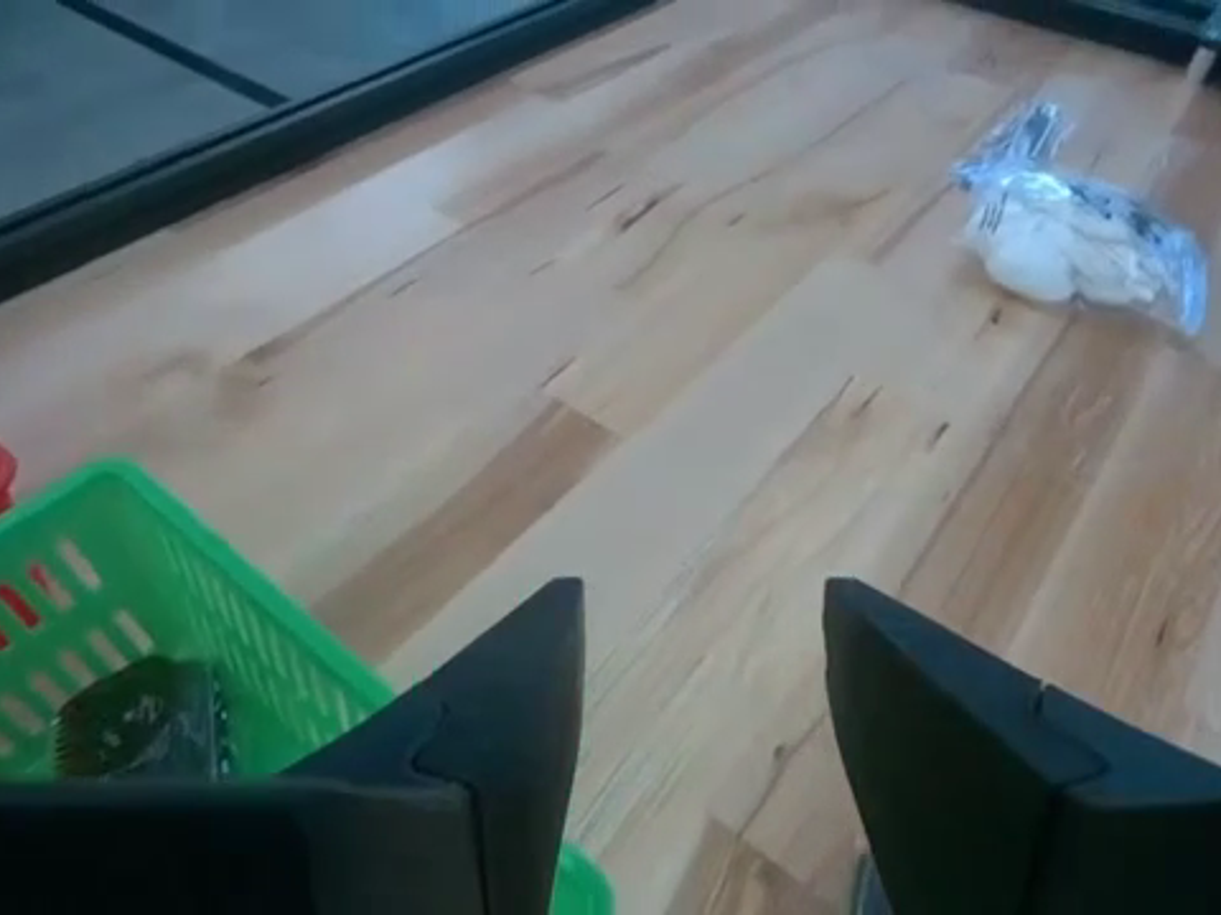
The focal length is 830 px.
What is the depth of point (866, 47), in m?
0.505
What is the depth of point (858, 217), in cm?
37.5
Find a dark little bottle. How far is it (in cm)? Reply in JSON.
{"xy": [143, 725], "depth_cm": 19.2}
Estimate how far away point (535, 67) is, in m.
0.467
